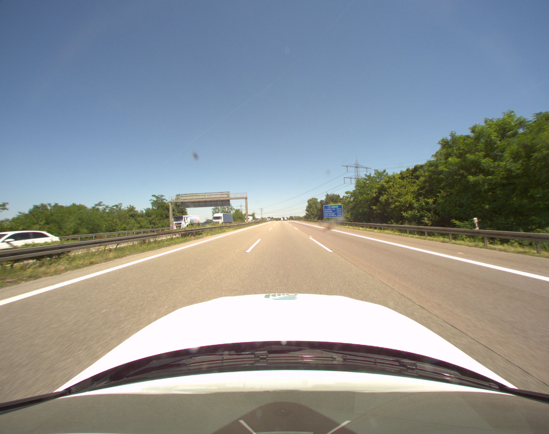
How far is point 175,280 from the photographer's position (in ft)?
16.9

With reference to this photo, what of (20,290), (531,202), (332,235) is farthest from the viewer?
(332,235)

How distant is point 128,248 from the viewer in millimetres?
10260

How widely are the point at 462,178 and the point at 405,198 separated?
828 centimetres

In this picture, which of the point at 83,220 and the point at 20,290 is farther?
the point at 83,220

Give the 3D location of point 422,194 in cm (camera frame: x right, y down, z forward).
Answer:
(1670, -239, 2386)

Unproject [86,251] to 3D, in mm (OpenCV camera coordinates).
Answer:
(-8178, 1510, 8754)

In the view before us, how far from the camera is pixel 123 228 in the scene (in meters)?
37.1

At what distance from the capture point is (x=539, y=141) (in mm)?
10428

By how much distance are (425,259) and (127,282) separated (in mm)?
8928

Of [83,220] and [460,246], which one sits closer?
[460,246]

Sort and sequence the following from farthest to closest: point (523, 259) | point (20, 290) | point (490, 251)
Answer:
point (490, 251), point (523, 259), point (20, 290)

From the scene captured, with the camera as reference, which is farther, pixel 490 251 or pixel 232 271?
pixel 490 251

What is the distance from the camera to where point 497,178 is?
45.4 feet

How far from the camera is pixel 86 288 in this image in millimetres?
4716

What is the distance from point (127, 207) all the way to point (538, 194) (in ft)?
175

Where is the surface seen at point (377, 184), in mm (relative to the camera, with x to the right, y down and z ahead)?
(15720, -4897, 32503)

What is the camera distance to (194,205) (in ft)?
169

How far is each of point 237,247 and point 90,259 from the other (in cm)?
578

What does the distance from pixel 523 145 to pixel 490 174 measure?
2458 millimetres

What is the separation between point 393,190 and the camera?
2570 centimetres

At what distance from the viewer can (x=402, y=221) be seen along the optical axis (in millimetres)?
23905

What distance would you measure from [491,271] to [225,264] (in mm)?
7509
